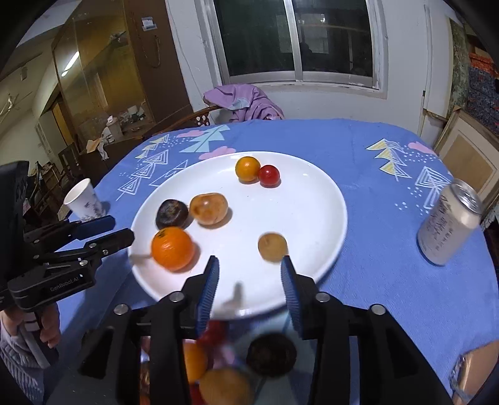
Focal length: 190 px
shallower of the brown round fruit seen at <272, 247> and the white plate = The brown round fruit.
object width the brown round fruit seen at <272, 247> = 3 centimetres.
range to the dark purple fruit seen at <171, 213> = 22 centimetres.
Euclidean the brown round fruit seen at <272, 247>–the white plate seen at <311, 199> = 10 centimetres.
